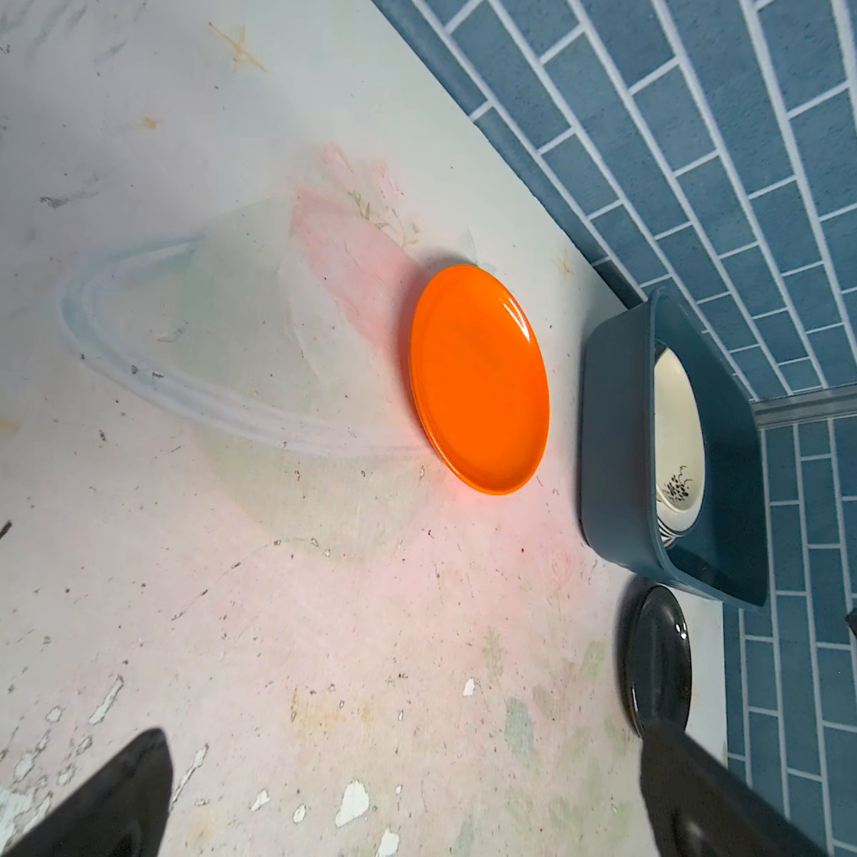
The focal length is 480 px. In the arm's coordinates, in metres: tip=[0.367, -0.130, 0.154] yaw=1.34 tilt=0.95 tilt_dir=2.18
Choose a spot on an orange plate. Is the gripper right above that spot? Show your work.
Orange plate: pixel (477, 373)
Spot straight below the gripper: (157, 653)
Error right in the image ≈ 0.199 m
Error up in the image ≈ 0.161 m
Image right, in the arm's axes = (cos(yaw), sin(yaw)) = (cos(1.34), sin(1.34)) = (0.229, 0.973)
Image up, in the arm's axes = (-sin(yaw), cos(yaw)) = (-0.973, 0.229)
Move = error right × image right + error up × image up = 0.199 × (0.229, 0.973) + 0.161 × (-0.973, 0.229) = (-0.111, 0.230) m
Goal = tip + move = (0.367, -0.130) + (-0.111, 0.230) = (0.256, 0.100) m
Distance to move = √((-0.111)² + 0.230²) = 0.255 m
Lined up (within 0.02 m)? 0.255 ≥ 0.02, so no
